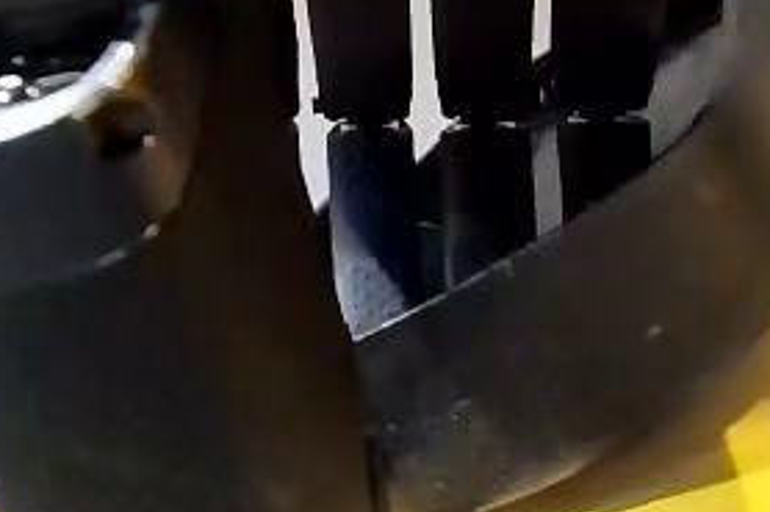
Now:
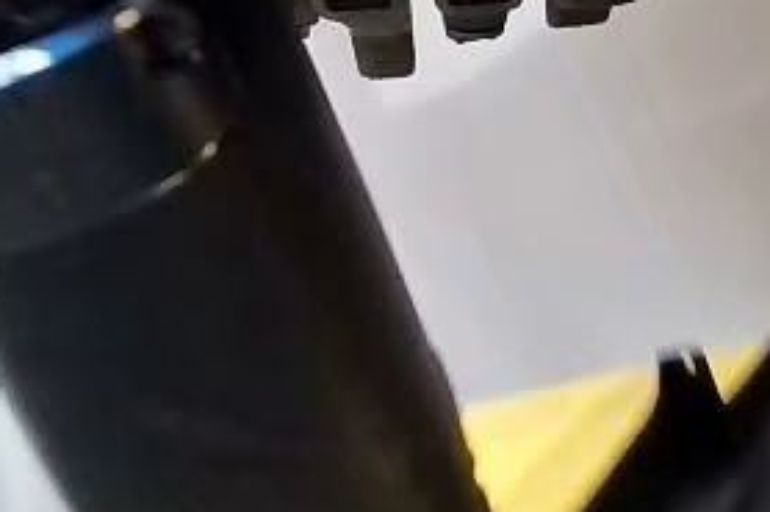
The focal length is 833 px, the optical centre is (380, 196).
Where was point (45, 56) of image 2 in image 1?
moved
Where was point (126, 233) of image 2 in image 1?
on the gripper
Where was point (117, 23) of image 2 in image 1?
moved
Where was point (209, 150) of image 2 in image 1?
on the gripper
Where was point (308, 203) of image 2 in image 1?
on the gripper
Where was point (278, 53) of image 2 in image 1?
on the gripper
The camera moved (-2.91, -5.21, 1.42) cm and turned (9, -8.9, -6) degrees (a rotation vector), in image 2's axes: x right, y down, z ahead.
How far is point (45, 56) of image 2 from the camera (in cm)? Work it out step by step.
Match in image 1: it moved, so can't triangulate
Depth by eye ≈ 5.8 cm
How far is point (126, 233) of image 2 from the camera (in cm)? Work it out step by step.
Match in image 1: it moves with the camera, so can't triangulate
Depth by eye ≈ 6.2 cm
